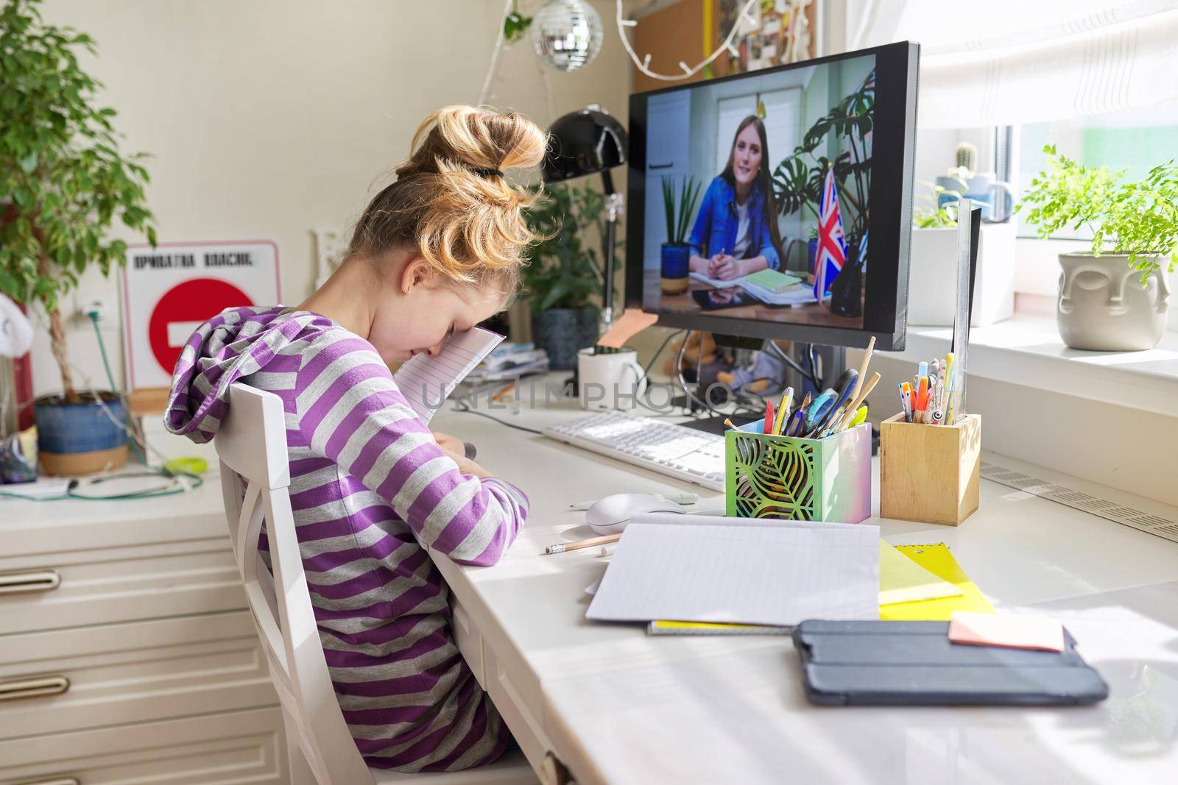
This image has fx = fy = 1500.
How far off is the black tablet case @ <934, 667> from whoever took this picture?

126.5cm.

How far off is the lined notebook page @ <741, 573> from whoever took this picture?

143.1cm.

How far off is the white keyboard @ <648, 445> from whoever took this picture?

193.3cm.

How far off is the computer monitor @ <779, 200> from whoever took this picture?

196.3cm.

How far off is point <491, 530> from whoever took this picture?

151.8cm.

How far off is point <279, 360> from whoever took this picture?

156.5cm.

